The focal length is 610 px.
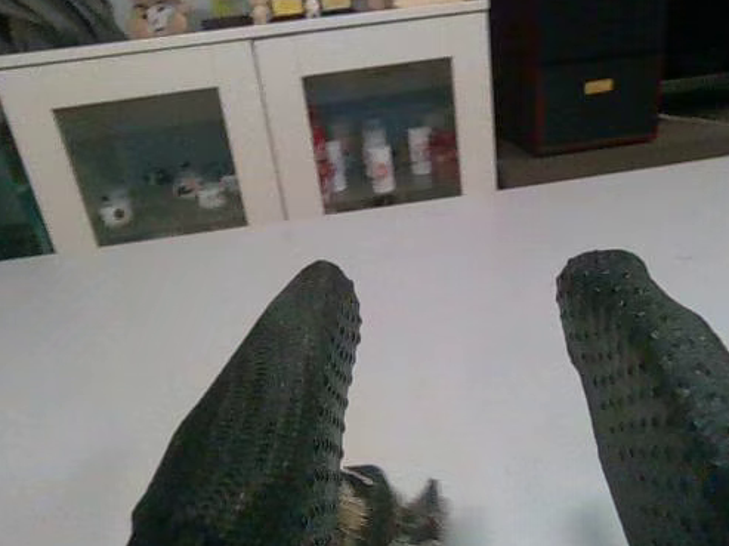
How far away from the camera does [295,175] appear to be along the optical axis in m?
0.959

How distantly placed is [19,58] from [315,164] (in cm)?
43.3

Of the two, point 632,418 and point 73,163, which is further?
point 73,163

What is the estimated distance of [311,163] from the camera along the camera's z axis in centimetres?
95.4

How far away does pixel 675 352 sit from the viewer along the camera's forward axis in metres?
0.068

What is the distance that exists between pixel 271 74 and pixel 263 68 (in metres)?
0.013

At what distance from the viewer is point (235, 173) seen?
972mm

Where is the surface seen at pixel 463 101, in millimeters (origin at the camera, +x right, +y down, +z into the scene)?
(158, -274, 941)

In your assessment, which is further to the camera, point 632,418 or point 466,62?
point 466,62

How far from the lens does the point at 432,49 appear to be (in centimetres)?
90.6

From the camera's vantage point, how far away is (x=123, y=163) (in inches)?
37.48

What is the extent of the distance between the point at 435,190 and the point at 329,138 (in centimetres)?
20.3

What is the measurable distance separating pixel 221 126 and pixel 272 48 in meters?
0.144

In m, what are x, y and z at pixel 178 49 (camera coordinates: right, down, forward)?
(-0.267, -0.322, 0.875)

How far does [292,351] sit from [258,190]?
0.911m

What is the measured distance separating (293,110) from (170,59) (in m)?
0.186

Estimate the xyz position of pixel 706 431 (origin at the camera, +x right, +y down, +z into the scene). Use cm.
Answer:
(3.5, 1.6, 6.0)

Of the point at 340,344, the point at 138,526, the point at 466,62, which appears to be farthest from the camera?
the point at 466,62

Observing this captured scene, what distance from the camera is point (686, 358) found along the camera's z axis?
67 mm

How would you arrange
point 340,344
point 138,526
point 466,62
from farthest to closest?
point 466,62, point 340,344, point 138,526

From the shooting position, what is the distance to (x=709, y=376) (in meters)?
0.064

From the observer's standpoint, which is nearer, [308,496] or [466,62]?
[308,496]

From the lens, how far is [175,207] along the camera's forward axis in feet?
3.302
